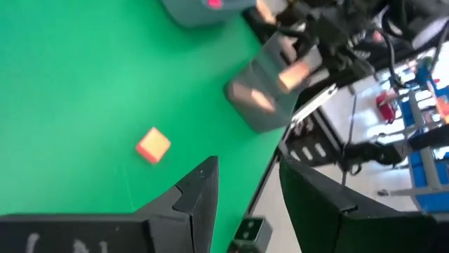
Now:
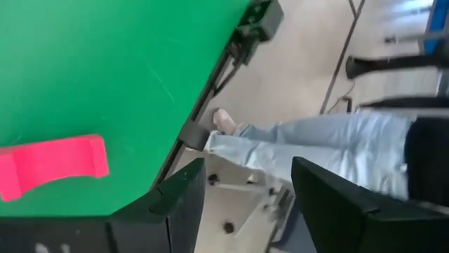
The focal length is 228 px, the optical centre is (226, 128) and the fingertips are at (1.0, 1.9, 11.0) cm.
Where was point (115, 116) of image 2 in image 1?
out of view
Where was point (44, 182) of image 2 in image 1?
out of view
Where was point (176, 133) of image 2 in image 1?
out of view
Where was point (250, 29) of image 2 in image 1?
[244, 244]
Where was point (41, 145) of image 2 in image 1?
out of view
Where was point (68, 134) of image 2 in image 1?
out of view
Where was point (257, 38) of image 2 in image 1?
[251, 251]
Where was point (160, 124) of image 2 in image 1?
out of view
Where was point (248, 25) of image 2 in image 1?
[243, 240]
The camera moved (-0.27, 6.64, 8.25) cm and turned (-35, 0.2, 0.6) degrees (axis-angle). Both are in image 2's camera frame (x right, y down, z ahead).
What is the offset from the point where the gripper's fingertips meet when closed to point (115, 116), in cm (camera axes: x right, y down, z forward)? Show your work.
Match in image 1: out of view, so can't triangulate
Depth by eye ≈ 20.0 cm
Right of the camera = (x − centre x) × depth ÷ focal length = (115 − 226) × 20.0 ÷ 228 = -9.7 cm
Down from the camera = (y − centre y) × depth ÷ focal length = (116 − 128) × 20.0 ÷ 228 = -1.1 cm
Offset = (right, down, depth) − fingertips = (-9.7, -1.1, 20.0) − (1.0, 1.9, 11.0) = (-10.7, -3.0, 9.0) cm
Between the fingers? no
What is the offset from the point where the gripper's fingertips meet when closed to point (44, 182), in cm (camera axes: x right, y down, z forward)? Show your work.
Match in image 1: out of view, so can't triangulate
Depth by eye ≈ 16.3 cm
Right of the camera ≈ -13.2 cm
Down from the camera ≈ 3.9 cm
Offset = (right, down, depth) − fingertips = (-13.2, 3.9, 16.3) − (1.0, 1.9, 11.0) = (-14.2, 2.0, 5.3) cm
Between the fingers? no
